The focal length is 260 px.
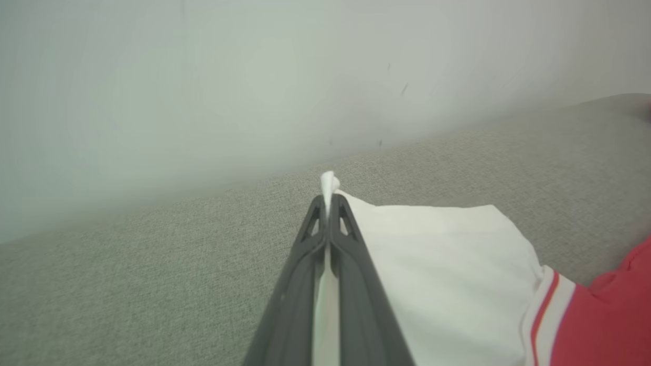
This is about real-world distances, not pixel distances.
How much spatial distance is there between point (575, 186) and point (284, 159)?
1.123 feet

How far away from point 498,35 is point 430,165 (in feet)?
0.911

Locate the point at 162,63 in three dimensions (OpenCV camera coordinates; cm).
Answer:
(-17.2, -12.8, 27.0)

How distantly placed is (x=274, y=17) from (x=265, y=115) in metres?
0.111

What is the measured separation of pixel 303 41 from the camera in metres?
0.304

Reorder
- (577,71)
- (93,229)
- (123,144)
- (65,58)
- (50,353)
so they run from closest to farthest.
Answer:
(50,353) → (93,229) → (65,58) → (123,144) → (577,71)

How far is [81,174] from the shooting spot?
30.4 centimetres

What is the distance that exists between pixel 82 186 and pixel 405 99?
0.461 metres

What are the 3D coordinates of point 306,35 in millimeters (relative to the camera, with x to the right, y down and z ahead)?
(-21, -171, 301)

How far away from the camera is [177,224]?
0.684ft

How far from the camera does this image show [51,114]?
26.0 centimetres

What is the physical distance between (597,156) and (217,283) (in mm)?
413

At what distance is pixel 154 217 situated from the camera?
0.217 metres

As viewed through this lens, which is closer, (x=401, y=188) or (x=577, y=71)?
(x=401, y=188)

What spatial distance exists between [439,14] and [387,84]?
10.5 cm

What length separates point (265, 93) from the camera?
1.063 ft

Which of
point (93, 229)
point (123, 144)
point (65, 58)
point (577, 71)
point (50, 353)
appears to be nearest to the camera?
point (50, 353)

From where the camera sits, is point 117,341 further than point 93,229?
No

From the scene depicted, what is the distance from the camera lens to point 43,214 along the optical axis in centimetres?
31.3

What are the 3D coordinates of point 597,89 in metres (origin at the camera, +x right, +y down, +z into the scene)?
(0.599, -0.208, 0.536)

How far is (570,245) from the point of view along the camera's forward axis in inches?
7.27

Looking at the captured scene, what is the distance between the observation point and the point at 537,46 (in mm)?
418
